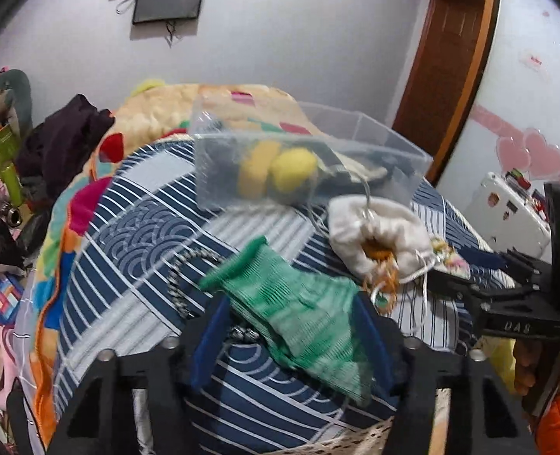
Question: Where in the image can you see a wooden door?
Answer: (x=443, y=63)

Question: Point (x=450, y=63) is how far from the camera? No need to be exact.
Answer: 1227 mm.

